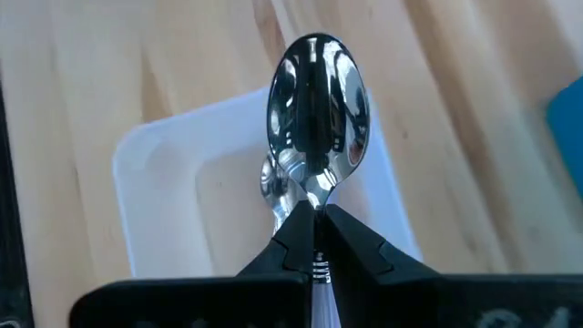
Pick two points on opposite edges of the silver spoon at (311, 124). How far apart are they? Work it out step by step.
Physical size ≈ 3.7 cm
Edge pixels: (267, 124), (369, 124)
Size in the image = 369 − 267 = 102 px
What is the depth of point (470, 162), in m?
0.183
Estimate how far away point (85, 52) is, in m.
0.224
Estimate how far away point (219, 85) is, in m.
0.208
